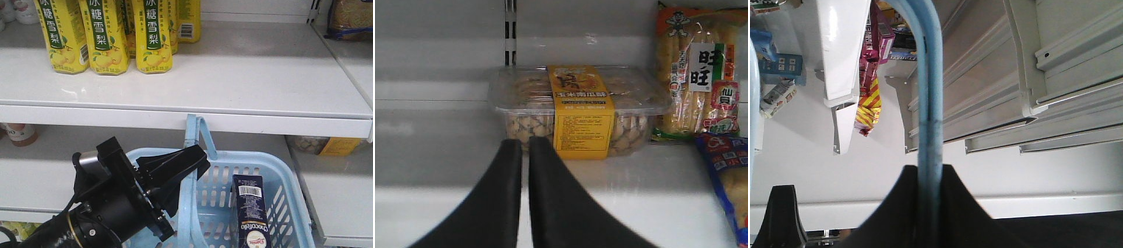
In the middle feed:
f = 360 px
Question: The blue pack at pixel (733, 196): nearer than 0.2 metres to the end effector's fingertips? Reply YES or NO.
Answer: NO.

